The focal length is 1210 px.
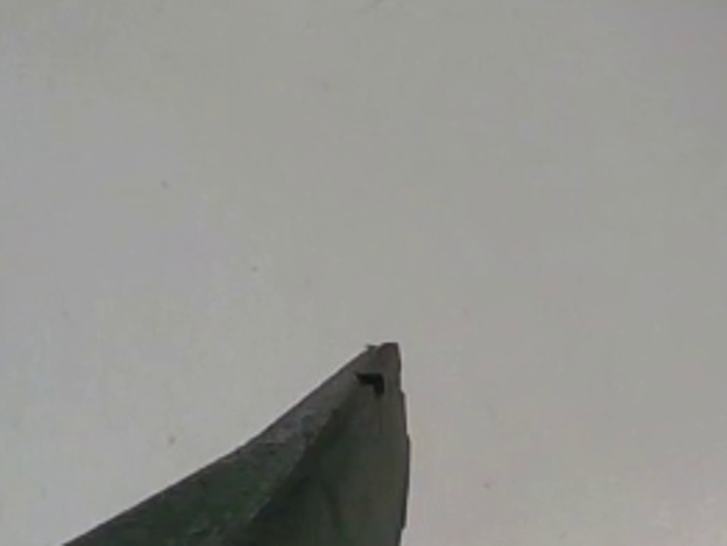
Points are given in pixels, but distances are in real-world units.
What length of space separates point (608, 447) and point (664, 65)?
8.8 centimetres

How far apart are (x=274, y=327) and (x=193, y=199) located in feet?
0.134

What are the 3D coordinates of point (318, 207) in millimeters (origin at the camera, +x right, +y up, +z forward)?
(-10, 17, 309)

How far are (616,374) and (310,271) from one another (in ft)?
0.286

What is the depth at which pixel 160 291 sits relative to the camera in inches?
13.69

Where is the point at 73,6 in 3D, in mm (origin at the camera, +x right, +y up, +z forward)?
(-76, 73, 346)

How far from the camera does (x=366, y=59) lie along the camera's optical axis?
11.46 inches

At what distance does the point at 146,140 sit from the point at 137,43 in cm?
2.6

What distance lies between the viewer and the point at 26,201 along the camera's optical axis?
373 mm

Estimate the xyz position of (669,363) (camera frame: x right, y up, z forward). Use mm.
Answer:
(67, -20, 258)

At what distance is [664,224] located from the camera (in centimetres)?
25.3

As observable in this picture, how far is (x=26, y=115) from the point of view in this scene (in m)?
0.366

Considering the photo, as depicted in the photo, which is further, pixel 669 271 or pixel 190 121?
pixel 190 121

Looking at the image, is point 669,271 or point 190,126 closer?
point 669,271

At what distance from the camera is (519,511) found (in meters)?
0.290

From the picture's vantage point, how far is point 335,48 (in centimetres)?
29.6

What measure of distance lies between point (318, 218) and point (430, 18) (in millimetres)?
61

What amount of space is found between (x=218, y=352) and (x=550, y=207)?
11.2 centimetres

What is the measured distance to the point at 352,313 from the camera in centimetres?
30.9

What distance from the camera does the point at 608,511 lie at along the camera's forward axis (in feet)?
0.904
